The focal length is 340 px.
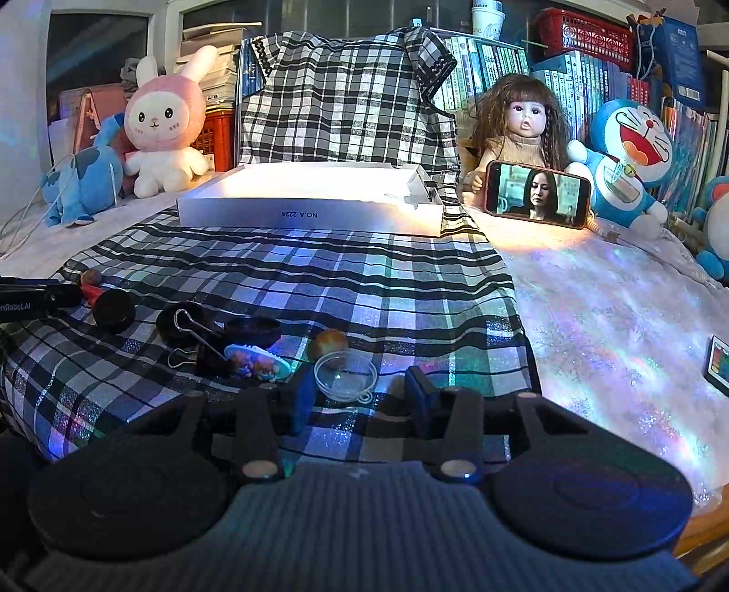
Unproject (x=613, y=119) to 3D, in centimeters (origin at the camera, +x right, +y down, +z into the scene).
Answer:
(42.0, -28.2, 39.1)

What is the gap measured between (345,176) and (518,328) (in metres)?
0.408

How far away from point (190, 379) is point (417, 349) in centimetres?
13.1

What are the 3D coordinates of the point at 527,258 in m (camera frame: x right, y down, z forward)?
(0.170, -0.031, 0.314)

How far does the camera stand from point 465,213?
408 mm

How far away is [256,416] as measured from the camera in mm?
75

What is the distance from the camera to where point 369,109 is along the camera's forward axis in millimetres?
534

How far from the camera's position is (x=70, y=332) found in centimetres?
18.4

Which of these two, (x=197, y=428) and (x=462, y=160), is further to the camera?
(x=462, y=160)

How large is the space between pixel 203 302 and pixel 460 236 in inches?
9.81

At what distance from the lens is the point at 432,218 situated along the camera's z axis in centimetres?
34.0

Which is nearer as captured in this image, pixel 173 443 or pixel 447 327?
pixel 173 443

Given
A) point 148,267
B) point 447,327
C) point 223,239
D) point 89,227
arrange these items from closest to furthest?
point 447,327 → point 148,267 → point 223,239 → point 89,227

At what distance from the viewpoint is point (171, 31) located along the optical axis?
68.1cm

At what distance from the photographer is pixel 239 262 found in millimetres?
278

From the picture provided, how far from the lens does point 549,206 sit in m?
0.426

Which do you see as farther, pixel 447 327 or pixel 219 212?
pixel 219 212

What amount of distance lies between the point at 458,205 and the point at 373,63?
310mm

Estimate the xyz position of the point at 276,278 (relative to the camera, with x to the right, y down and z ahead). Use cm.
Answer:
(-6.4, -0.9, 25.8)

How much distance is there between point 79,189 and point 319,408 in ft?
1.838

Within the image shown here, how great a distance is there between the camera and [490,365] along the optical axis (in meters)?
0.178

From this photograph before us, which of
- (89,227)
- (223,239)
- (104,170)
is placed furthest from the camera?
(104,170)

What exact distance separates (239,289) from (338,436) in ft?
0.463
